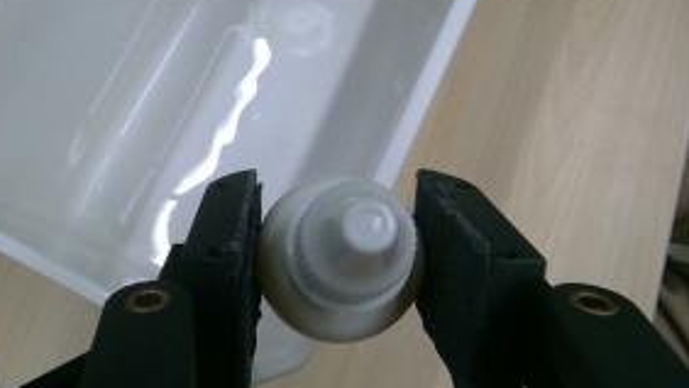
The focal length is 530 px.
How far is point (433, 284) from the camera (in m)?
0.092
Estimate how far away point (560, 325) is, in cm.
6.5
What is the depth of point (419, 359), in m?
0.280
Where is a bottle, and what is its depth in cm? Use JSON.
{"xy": [340, 257], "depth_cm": 8.2}
